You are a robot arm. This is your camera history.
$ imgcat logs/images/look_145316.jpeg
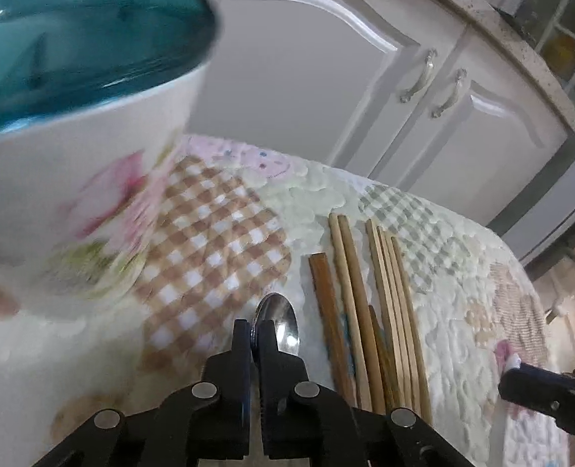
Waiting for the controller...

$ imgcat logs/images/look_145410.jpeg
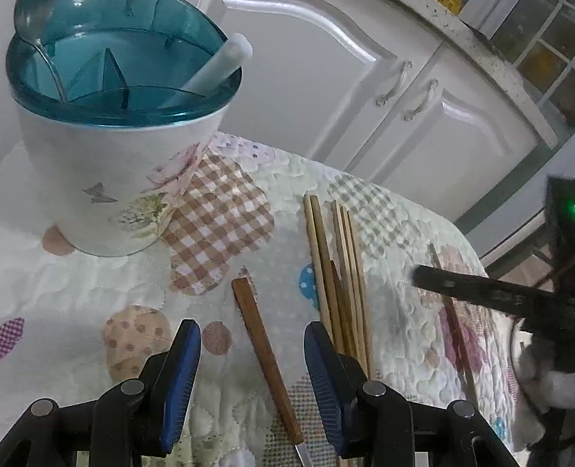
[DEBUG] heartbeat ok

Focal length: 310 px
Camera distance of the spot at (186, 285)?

0.192 metres

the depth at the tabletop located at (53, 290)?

0.146 metres

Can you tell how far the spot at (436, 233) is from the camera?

0.386 metres

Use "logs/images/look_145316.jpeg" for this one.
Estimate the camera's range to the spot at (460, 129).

0.507 metres

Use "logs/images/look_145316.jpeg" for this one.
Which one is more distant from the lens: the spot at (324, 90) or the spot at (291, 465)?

The spot at (324, 90)

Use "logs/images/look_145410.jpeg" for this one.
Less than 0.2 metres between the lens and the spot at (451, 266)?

Nope

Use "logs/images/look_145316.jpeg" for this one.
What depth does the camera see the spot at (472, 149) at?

0.547 metres

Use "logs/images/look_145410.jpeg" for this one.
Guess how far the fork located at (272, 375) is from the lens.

0.179 metres

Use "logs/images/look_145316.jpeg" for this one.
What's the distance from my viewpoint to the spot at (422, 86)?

0.431 metres

